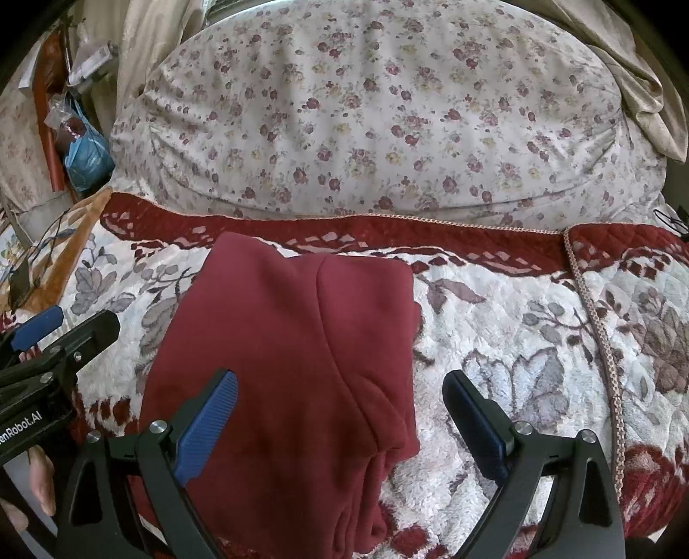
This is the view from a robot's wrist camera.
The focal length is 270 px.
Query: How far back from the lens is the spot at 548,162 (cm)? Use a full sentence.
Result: In this image, the depth of the spot at 548,162 is roughly 32.3 cm.
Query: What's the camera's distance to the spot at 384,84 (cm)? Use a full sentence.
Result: The range from the camera to the spot at 384,84 is 35.5 cm.
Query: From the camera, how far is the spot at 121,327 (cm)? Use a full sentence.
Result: From the viewpoint of this photo, the spot at 121,327 is 26.8 cm away.
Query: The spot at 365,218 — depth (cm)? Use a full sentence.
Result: In this image, the depth of the spot at 365,218 is roughly 43.2 cm.
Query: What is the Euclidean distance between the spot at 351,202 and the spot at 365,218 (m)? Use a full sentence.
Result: In the real scene, the spot at 351,202 and the spot at 365,218 are separated by 0.040 m, point to point.
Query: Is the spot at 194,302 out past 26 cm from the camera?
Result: No
